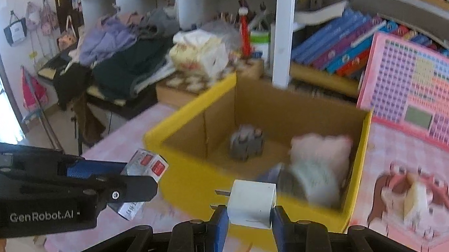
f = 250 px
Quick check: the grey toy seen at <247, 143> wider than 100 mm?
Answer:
nope
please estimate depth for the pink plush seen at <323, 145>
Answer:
343 mm
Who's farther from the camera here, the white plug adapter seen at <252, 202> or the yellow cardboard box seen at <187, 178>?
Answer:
the yellow cardboard box
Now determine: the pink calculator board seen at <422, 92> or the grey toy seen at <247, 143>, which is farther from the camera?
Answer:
the pink calculator board
